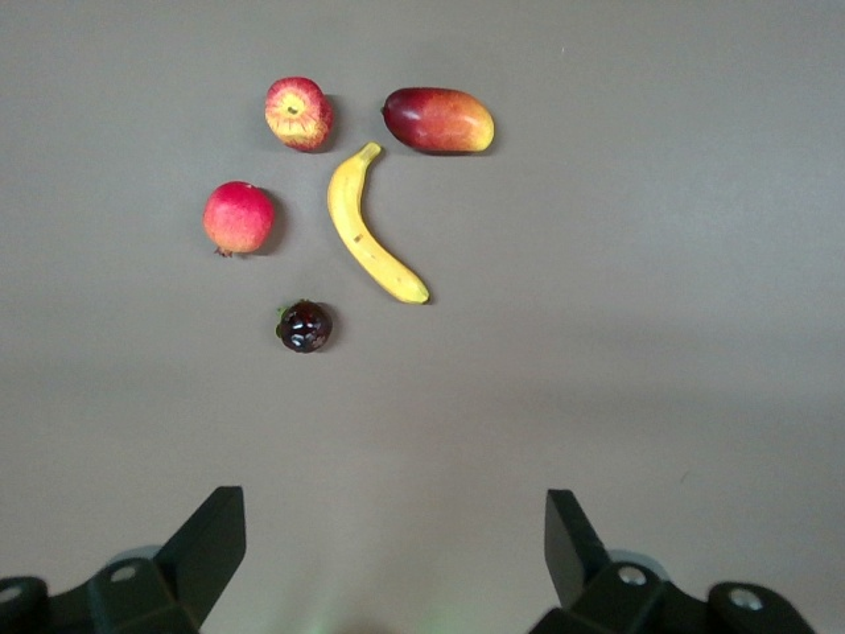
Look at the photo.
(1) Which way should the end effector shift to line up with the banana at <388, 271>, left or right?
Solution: left
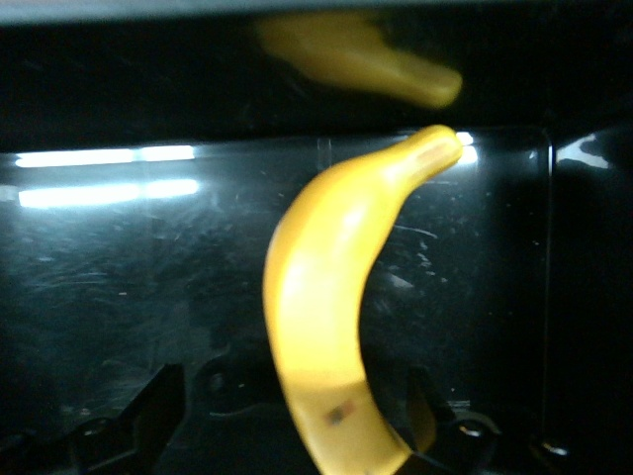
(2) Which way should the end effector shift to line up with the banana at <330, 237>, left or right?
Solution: right
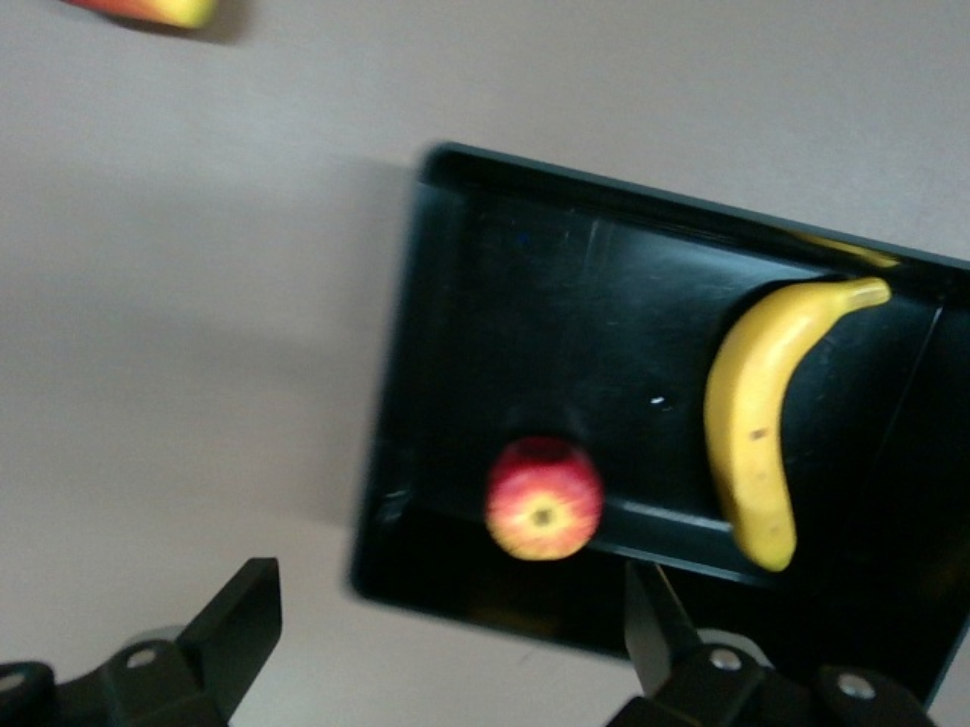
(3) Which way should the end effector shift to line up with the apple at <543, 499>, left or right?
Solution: right
